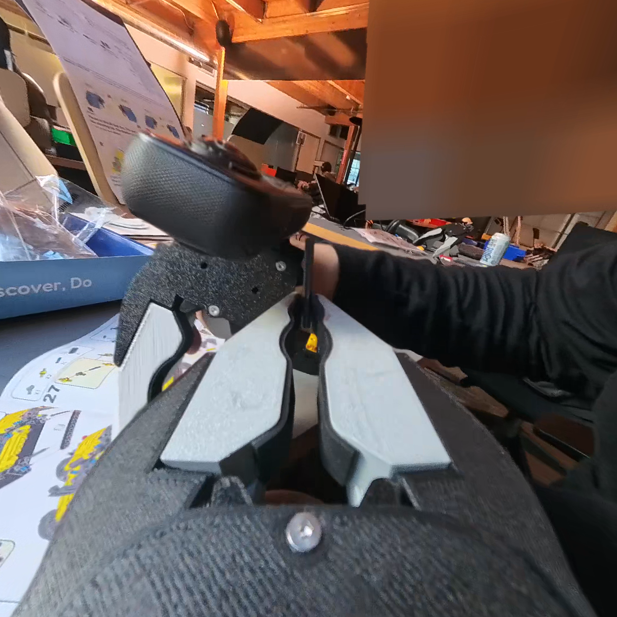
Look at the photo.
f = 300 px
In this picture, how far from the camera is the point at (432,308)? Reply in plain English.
The estimated depth of the point at (432,308) from the camera is 27.1cm.

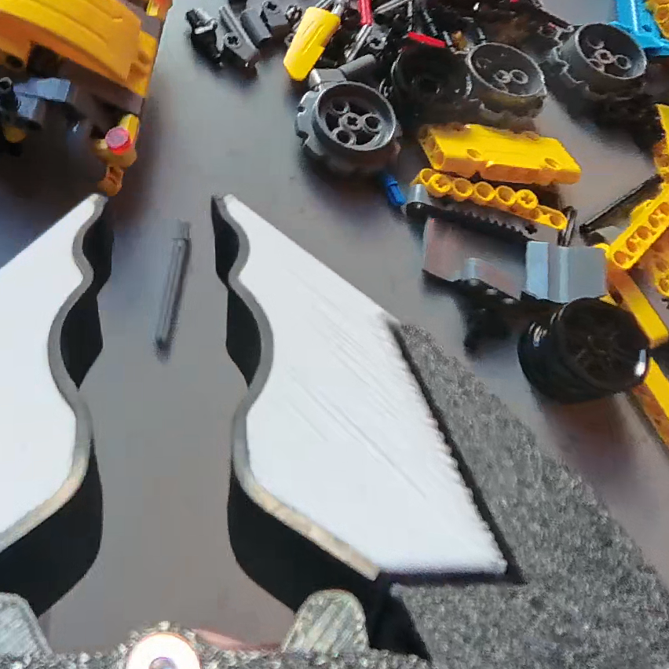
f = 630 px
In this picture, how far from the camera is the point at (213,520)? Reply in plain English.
The estimated depth of the point at (213,520) from the camera is 18.4cm.

